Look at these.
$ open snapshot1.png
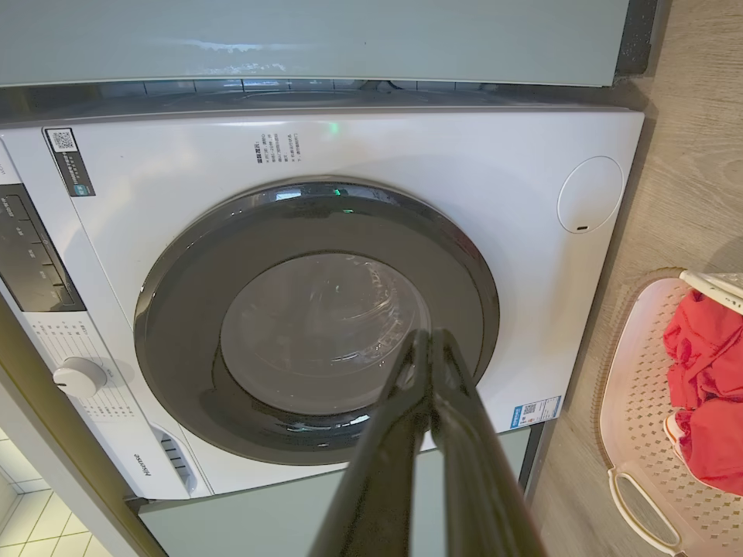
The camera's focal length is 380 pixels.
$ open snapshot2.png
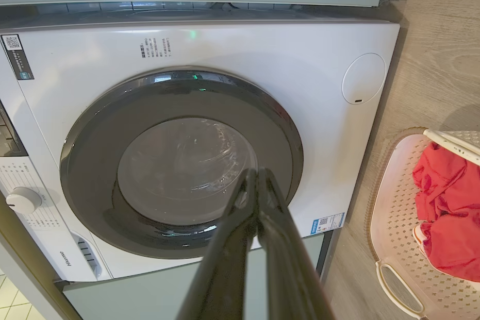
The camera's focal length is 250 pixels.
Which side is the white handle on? right
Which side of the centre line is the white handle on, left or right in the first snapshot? right
